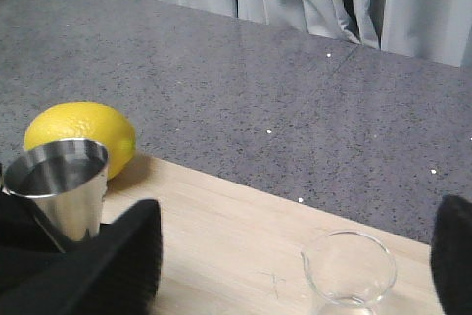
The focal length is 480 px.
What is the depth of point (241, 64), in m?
0.608
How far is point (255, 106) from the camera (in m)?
0.525
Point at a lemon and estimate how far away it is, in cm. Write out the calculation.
Pixel: (87, 120)
Edges: (36, 116), (134, 151)
Size in the image = √((134 − 36)² + (151 − 116)²) = 104 px
Real size ≈ 7.7 cm
Depth = focal length × real size ÷ size in the image = 480 × 7.7 ÷ 104 = 35.5 cm
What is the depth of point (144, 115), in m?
0.510
